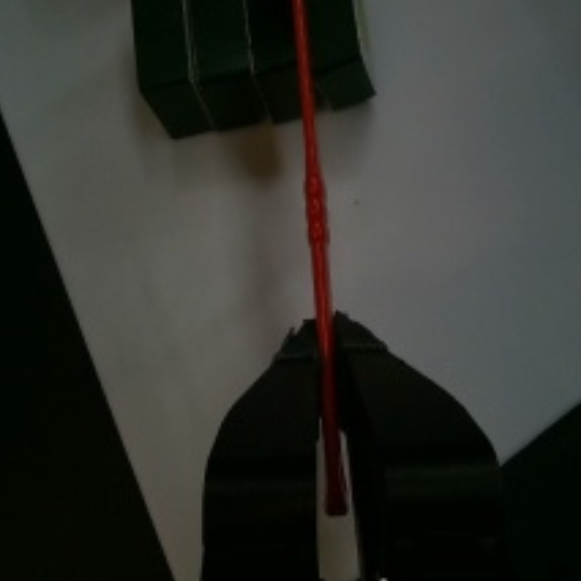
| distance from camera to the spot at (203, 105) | 18.5 centimetres. |
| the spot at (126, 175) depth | 21.0 centimetres. |
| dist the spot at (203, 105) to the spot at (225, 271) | 5.6 centimetres. |
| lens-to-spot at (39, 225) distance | 21.0 centimetres. |
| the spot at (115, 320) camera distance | 20.3 centimetres. |
